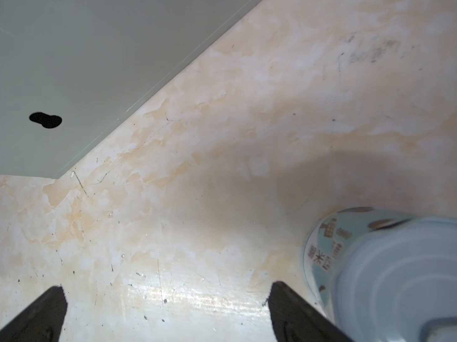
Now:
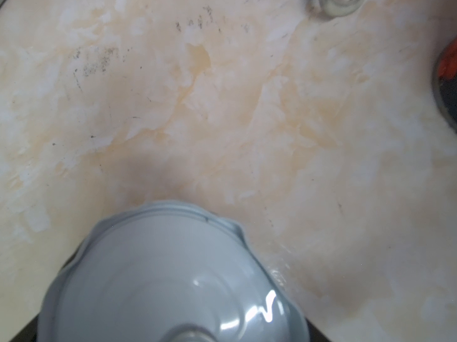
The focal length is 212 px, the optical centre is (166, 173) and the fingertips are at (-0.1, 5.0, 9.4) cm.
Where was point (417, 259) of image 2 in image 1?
out of view
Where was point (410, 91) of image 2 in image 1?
out of view
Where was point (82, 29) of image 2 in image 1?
[366, 14]
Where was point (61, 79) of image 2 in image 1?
[323, 58]
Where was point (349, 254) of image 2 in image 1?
out of view
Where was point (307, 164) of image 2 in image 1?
out of view
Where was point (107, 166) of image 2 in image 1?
[338, 150]
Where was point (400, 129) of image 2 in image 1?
out of view
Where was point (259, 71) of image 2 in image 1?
out of view
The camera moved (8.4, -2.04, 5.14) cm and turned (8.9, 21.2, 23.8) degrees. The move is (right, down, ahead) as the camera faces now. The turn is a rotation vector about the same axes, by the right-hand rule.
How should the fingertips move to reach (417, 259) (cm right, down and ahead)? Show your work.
In image 1: out of view, so can't triangulate
Depth ~ 11.4 cm
Right of the camera ~ 13.6 cm
Down from the camera ~ 4.4 cm
From the fingertips = (right, down, depth) - fingertips = (13.6, 4.4, 11.4) - (-0.1, 5.0, 9.4) = (13.7, -0.6, 2.0) cm
Would the fingertips close on that exact spot? no
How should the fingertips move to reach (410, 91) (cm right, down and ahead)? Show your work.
In image 1: out of view, so can't triangulate
Depth ~ 12.6 cm
Right of the camera ~ 14.6 cm
Down from the camera ~ -4.6 cm
From the fingertips = (right, down, depth) - fingertips = (14.6, -4.6, 12.6) - (-0.1, 5.0, 9.4) = (14.7, -9.6, 3.2) cm
Would the fingertips close on that exact spot? no
